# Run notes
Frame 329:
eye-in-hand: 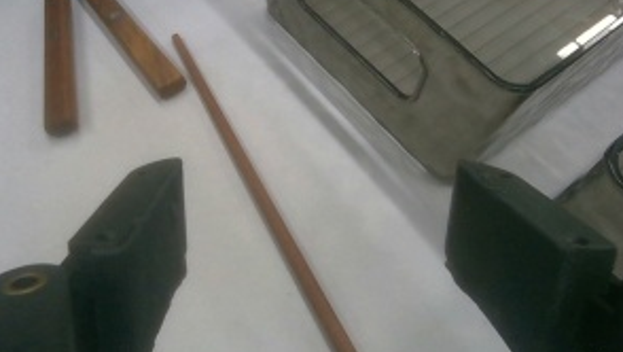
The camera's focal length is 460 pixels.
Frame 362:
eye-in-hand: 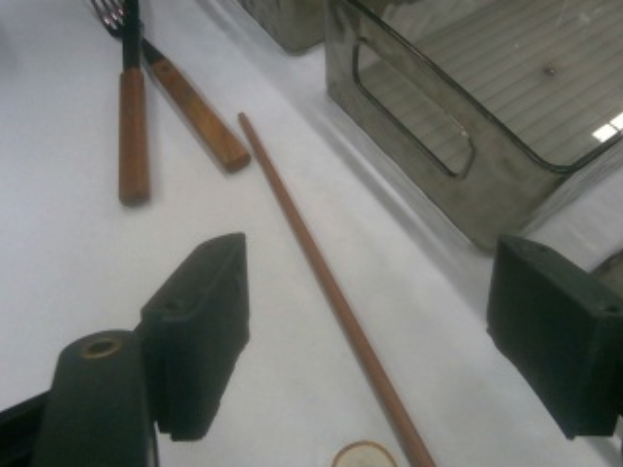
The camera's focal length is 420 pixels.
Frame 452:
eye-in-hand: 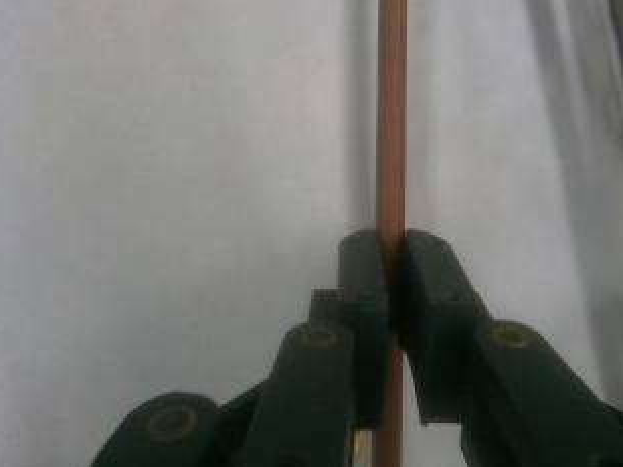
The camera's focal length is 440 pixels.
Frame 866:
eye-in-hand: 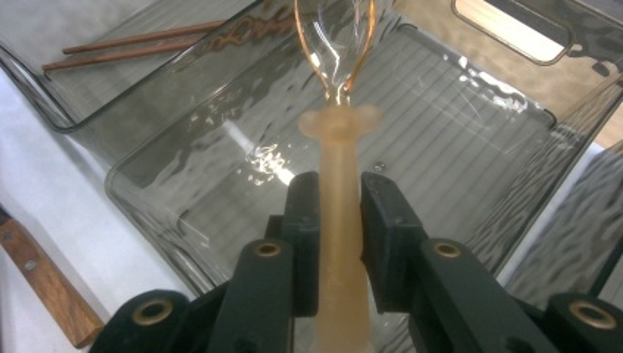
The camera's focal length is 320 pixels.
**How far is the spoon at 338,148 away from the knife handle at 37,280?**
21.7cm

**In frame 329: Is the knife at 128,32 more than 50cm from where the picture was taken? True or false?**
false

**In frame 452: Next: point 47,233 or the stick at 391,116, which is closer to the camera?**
the stick at 391,116

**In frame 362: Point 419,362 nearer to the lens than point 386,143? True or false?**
true

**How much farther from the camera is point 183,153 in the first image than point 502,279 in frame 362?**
13.2cm

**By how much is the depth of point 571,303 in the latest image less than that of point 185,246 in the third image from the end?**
16.8cm

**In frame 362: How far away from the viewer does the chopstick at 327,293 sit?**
20.7cm

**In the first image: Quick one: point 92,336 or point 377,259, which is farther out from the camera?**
point 377,259

